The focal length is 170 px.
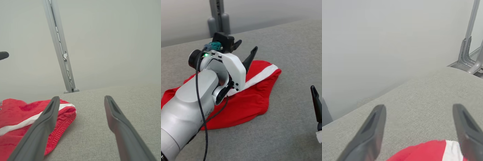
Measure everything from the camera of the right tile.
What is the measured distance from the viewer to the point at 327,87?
62.0 centimetres

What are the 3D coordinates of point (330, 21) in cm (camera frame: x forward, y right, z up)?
(53.0, -21.0, 17.2)

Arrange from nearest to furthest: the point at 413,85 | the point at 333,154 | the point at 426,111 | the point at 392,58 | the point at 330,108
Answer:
the point at 333,154, the point at 426,111, the point at 413,85, the point at 330,108, the point at 392,58

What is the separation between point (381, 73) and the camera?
76.6cm

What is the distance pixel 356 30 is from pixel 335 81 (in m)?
0.195

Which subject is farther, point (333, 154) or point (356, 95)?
point (356, 95)

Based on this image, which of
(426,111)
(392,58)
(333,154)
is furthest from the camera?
(392,58)

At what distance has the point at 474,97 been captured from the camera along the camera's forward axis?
43.8 centimetres

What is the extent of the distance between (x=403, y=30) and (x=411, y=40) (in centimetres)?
6.0

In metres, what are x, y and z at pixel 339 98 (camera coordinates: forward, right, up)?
(0.660, -0.232, -0.070)

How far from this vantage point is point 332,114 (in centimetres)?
65.2

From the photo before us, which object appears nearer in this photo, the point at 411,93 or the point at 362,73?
the point at 411,93

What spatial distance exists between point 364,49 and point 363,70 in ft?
0.298

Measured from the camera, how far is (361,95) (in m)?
0.736

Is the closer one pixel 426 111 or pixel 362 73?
pixel 426 111

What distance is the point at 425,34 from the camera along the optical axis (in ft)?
2.636

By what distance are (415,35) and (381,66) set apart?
0.690 feet

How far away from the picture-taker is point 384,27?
67.0 centimetres

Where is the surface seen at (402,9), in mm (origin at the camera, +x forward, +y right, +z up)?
(684, 4, 279)

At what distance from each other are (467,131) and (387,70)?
2.346ft

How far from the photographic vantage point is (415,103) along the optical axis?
1.343 feet

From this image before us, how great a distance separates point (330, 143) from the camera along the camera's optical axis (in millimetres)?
315

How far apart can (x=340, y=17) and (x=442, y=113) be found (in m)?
0.418
